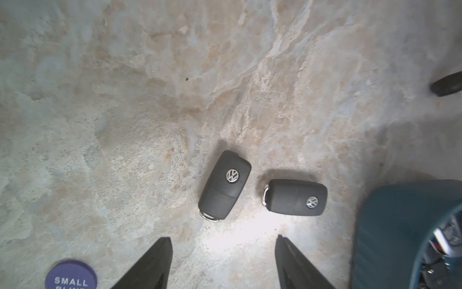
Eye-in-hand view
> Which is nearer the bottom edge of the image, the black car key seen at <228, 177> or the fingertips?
the fingertips
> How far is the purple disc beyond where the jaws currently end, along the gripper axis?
about 0.029 m
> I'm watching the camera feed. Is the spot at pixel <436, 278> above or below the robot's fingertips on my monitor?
below
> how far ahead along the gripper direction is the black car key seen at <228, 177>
about 0.061 m
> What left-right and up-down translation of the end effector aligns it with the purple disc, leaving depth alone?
left by 0.155 m, down by 0.089 m
